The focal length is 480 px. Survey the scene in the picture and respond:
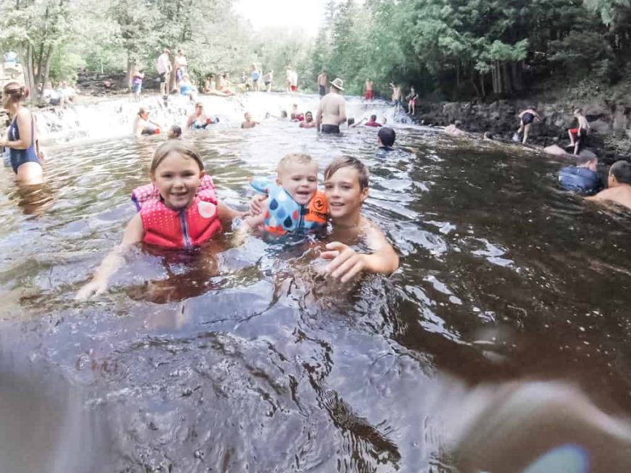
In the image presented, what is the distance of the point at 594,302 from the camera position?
10.7ft

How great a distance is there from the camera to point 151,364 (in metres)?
2.39

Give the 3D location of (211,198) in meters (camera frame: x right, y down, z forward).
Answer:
(-0.86, -0.32, 3.99)

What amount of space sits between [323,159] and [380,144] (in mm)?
1959

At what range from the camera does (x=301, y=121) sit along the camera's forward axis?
1684 centimetres

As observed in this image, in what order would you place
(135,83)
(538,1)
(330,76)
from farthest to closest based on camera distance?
(330,76), (135,83), (538,1)

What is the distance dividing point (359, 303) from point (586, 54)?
15.5 m

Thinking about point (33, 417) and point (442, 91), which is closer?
point (33, 417)

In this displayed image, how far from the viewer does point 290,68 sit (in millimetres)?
30342

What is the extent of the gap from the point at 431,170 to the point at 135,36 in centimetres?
2164

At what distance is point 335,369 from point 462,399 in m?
0.62

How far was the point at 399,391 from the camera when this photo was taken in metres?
2.28

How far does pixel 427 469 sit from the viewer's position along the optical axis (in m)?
1.85

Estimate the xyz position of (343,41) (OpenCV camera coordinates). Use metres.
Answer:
(2.25, -15.53, 38.69)

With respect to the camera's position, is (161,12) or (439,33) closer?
(439,33)

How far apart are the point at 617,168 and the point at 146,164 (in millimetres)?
7322

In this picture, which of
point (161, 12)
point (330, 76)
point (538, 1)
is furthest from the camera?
point (330, 76)

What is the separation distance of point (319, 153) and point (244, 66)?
27611 mm

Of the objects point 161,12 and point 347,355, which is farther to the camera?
point 161,12

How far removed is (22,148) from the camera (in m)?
6.38

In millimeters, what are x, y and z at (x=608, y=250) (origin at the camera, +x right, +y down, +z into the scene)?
(2665, 130, 4407)

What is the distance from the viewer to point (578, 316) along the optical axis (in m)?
3.04

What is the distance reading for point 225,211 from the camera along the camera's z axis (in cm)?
428
